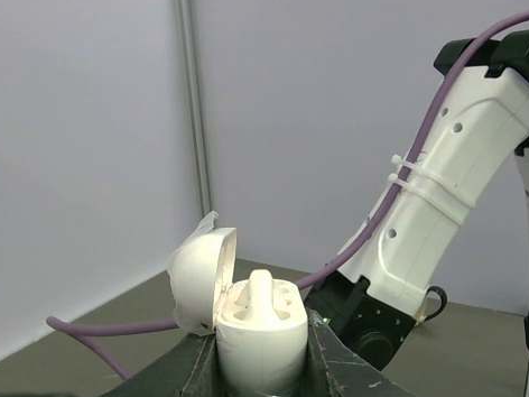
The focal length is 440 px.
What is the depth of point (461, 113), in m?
0.301
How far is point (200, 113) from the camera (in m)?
1.001
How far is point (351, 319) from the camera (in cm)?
31.2
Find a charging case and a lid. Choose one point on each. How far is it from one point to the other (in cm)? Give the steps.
Charging case: at (256, 314), depth ~ 10.9 cm
Lid: at (201, 269), depth ~ 10.8 cm
Gap across the image ~ 1.7 cm
Depth gap = 10.9 - 10.8 = 0.1 cm
Distance = sqrt(gap across the image**2 + depth gap**2) = sqrt(1.7**2 + 0.1**2) = 1.7 cm
